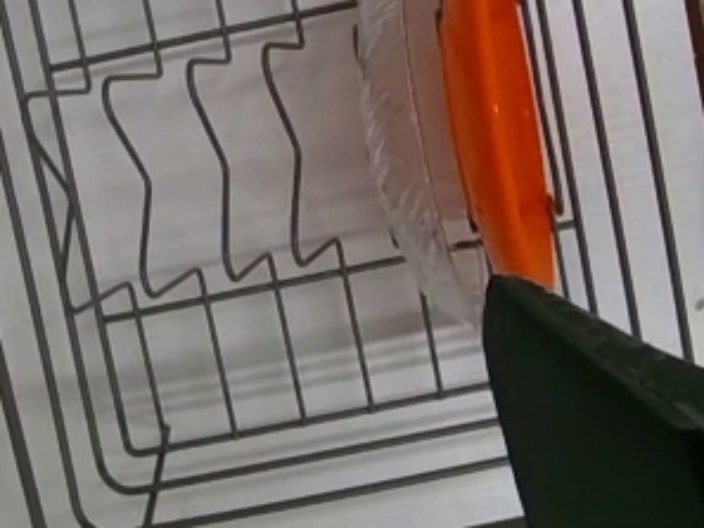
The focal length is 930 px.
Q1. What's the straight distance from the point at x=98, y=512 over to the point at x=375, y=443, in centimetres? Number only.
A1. 13.0

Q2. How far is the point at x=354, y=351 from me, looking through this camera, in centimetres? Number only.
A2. 42.2

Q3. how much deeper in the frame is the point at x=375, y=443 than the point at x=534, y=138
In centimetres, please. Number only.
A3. 7.6

